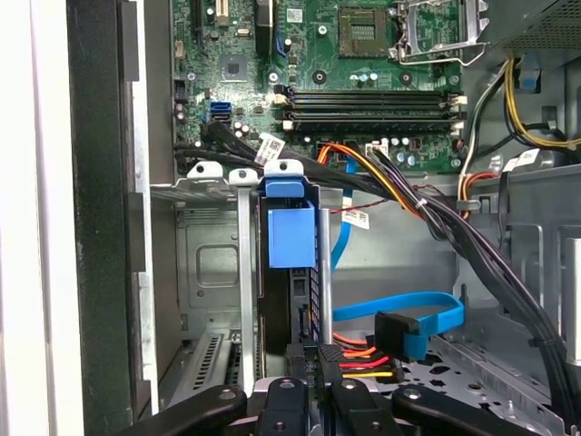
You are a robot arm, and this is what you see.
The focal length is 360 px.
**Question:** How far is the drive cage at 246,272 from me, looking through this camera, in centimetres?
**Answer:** That's 16.3 centimetres.

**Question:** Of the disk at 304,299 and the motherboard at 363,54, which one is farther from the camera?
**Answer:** I'd go with the motherboard.

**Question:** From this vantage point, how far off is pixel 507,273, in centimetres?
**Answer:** 22.3 centimetres, roughly.

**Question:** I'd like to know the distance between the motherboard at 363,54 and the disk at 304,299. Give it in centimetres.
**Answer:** Around 23.2 centimetres.

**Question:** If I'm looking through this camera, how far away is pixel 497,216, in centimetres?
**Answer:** About 25.9 centimetres.

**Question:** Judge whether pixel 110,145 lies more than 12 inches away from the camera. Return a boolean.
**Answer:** false

